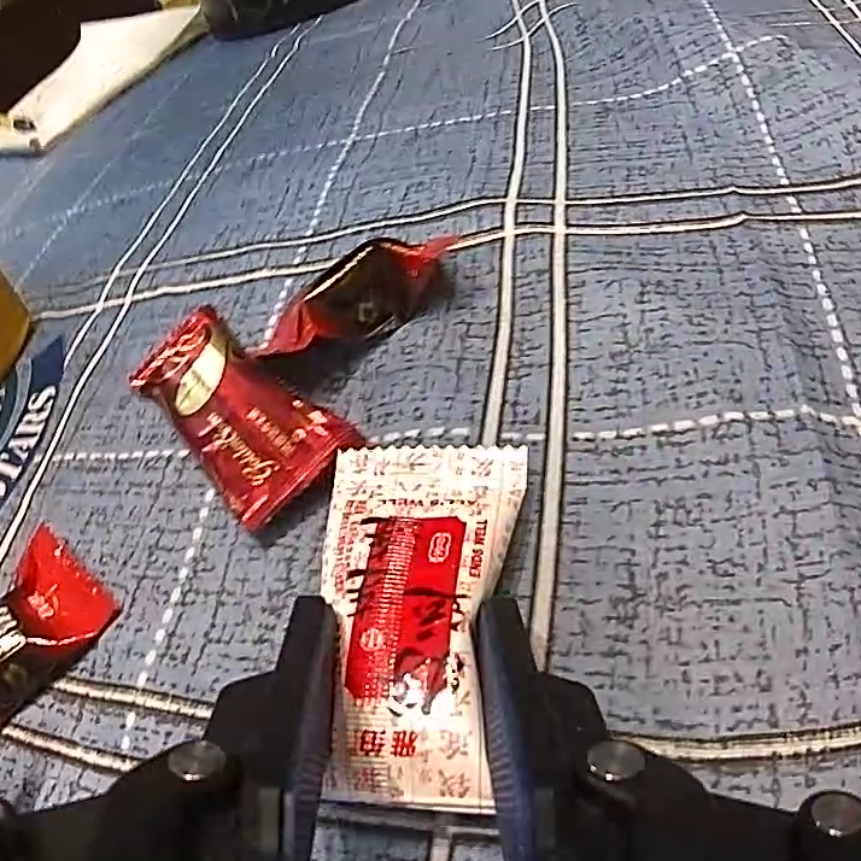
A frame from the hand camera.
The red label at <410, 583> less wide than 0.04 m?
Yep.
